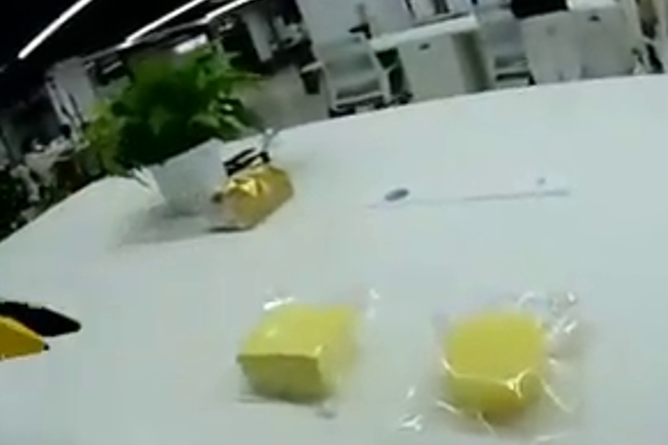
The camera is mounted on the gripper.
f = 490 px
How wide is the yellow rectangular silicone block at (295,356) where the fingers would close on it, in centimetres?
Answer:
roughly 9.7 centimetres
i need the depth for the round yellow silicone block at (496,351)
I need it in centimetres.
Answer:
roughly 29.7 centimetres
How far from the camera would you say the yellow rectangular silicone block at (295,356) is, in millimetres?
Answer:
roughly 379 millimetres
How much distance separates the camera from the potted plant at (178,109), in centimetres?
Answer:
roughly 87.6 centimetres
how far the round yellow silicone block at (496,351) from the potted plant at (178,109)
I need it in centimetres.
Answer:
roughly 75.1 centimetres
